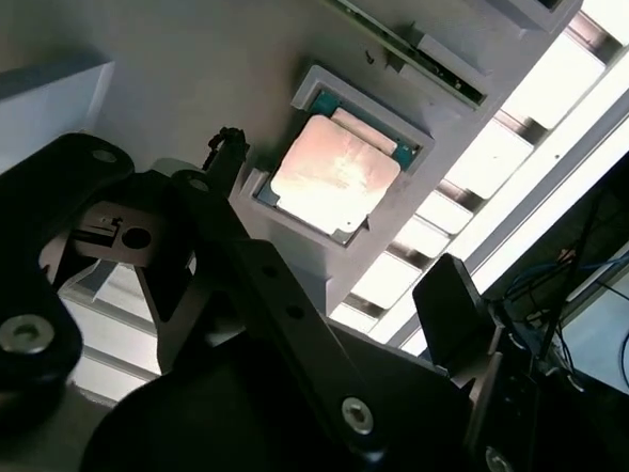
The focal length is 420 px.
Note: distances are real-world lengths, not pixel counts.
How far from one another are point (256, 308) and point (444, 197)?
14.4cm

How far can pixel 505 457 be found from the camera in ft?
0.23

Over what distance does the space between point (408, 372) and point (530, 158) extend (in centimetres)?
14.3

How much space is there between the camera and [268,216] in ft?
0.66

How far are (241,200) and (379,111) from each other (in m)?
0.07

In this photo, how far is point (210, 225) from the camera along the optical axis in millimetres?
100

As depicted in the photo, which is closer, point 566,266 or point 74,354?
point 74,354

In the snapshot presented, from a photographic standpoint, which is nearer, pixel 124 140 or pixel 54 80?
pixel 54 80

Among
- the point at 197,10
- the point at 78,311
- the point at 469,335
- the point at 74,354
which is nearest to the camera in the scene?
the point at 74,354

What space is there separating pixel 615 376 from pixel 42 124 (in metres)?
1.57

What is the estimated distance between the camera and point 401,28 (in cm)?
15.7

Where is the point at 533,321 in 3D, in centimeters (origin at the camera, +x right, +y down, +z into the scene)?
(65.6, 25.8, 126.1)

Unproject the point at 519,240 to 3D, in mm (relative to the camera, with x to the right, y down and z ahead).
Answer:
(103, 2, 212)

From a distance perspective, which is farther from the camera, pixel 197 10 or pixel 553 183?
pixel 553 183

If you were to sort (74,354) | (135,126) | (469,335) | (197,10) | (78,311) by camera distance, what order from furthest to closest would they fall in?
(78,311), (135,126), (197,10), (469,335), (74,354)

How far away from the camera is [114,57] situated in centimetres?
16.5

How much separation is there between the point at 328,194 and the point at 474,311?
7.6 centimetres

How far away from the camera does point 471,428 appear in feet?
0.25

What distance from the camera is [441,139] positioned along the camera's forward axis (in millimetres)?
178

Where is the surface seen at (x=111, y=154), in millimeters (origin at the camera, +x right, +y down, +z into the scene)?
(-49, -20, 102)

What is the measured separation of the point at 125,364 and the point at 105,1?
20.5 cm

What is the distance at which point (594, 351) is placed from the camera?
3.966ft

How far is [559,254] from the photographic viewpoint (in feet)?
3.96
